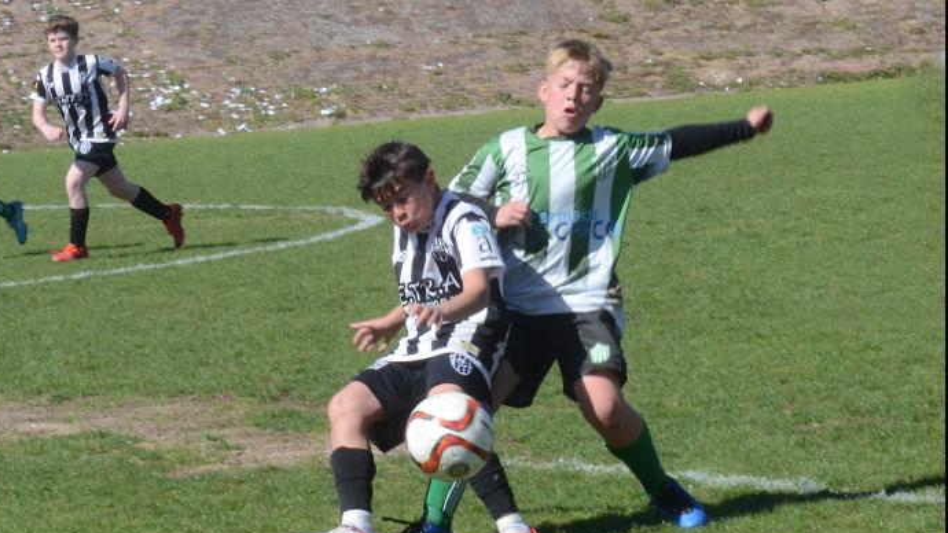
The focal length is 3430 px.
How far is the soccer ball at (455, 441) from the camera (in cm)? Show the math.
Opposite edges: (404, 436), (493, 436)
Real span ≈ 24.7 cm
Span in pixels = 493 − 404 = 89 px
Depth = focal length × real span ÷ span in pixels = 3430 × 24.7 ÷ 89 = 951.9 cm
